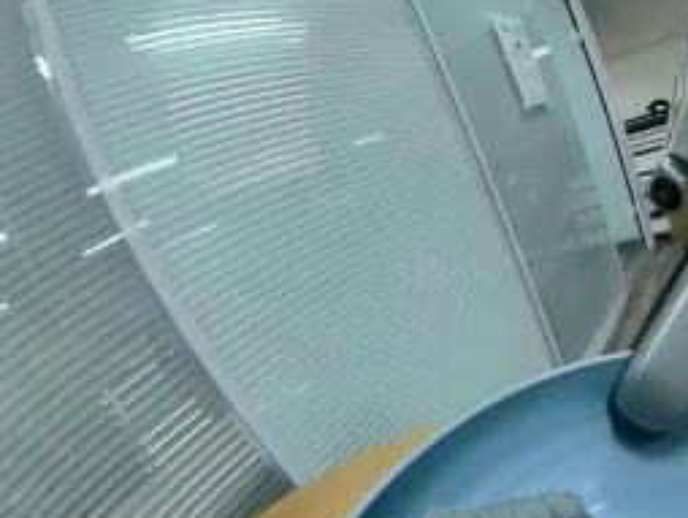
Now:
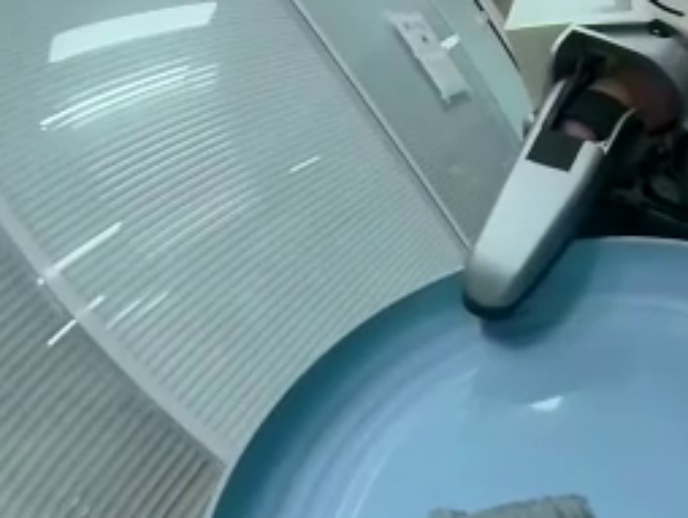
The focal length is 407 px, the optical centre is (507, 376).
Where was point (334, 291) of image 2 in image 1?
[378, 271]
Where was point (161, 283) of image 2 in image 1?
[213, 224]
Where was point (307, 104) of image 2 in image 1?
[392, 82]
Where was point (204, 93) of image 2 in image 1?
[292, 49]
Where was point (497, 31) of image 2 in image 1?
[588, 53]
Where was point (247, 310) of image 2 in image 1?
[291, 270]
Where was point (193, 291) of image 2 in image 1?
[242, 239]
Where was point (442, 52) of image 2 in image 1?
[532, 61]
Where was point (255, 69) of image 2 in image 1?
[350, 36]
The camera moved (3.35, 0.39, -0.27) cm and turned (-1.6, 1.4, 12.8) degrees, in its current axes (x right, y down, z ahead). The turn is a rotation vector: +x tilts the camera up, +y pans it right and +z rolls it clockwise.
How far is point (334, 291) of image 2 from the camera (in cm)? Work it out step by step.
In image 1: (378, 271)
Lens distortion: too large to triangulate
Depth: about 97.7 cm
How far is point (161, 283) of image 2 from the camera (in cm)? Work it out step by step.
In image 1: (213, 224)
Lens distortion: too large to triangulate
Depth: about 63.3 cm
